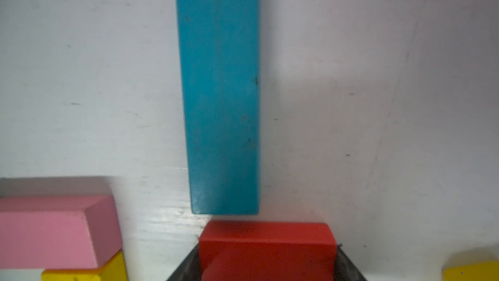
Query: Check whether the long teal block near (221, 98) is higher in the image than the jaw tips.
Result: Yes.
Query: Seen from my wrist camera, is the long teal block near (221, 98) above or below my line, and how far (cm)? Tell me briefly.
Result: A correction of 7.3 centimetres up.
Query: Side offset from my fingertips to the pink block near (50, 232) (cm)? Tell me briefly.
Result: Something like 9.3 centimetres to the left.
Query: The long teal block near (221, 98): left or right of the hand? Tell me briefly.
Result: Left, judging by the image.
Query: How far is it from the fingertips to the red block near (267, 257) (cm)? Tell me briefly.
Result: 2.1 centimetres from the fingertips.
